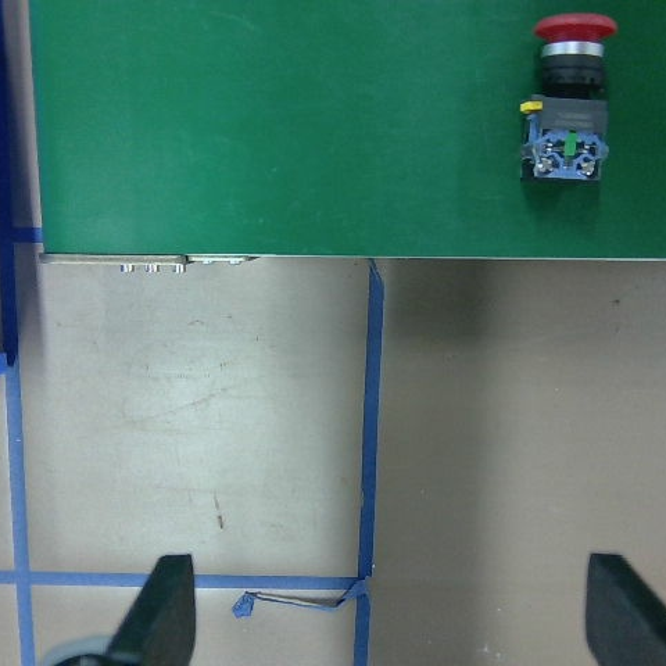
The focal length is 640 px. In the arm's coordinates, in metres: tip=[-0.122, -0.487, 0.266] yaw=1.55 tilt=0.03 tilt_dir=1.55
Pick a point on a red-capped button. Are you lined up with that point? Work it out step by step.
Red-capped button: at (562, 27)
Going straight down, the gripper lands at: (357, 375)
Error right in the image ~ 0.104 m
Error up in the image ~ 0.189 m
Image right, in the arm's axes = (cos(yaw), sin(yaw)) = (cos(1.55), sin(1.55)) = (0.021, 1.000)
Image up, in the arm's axes = (-sin(yaw), cos(yaw)) = (-1.000, 0.021)
Move = error right * image right + error up * image up = 0.104 * (0.021, 1.000) + 0.189 * (-1.000, 0.021) = (-0.187, 0.108) m
Goal = tip + move = (-0.122, -0.487) + (-0.187, 0.108) = (-0.309, -0.379) m
Distance to move = sqrt((-0.187)**2 + 0.108**2) = 0.216 m
Lined up (within 0.02 m)? 0.216 >= 0.02, so no
